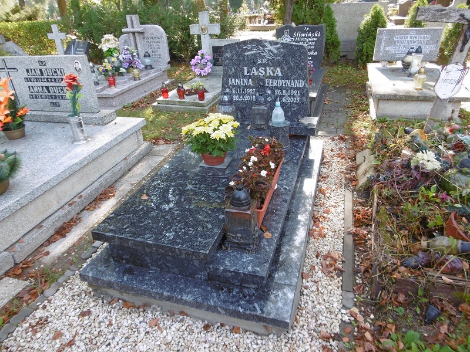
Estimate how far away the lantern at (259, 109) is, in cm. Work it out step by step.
Opposite edges: (259, 93), (259, 130)
Real span: about 30.4 cm
Apparent span = 130 - 93 = 37 px
Focal length: about 330 px
Distance = focal length * real span / apparent span = 330 * 30.4 / 37 = 271.1 cm
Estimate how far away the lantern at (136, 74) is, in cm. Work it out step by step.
Opposite edges: (135, 66), (135, 80)
Real span: about 23.2 cm
Apparent span = 80 - 66 = 14 px
Distance = focal length * real span / apparent span = 330 * 23.2 / 14 = 546.9 cm
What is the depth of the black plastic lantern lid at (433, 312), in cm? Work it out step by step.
Opposite edges: (430, 304), (430, 323)
Real span: about 9.1 cm
Apparent span = 323 - 304 = 19 px
Distance = focal length * real span / apparent span = 330 * 9.1 / 19 = 158.1 cm
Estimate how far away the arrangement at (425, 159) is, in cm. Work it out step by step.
Opposite edges: (410, 162), (440, 162)
Real span: about 22.0 cm
Apparent span = 440 - 410 = 30 px
Distance = focal length * real span / apparent span = 330 * 22.0 / 30 = 242.0 cm
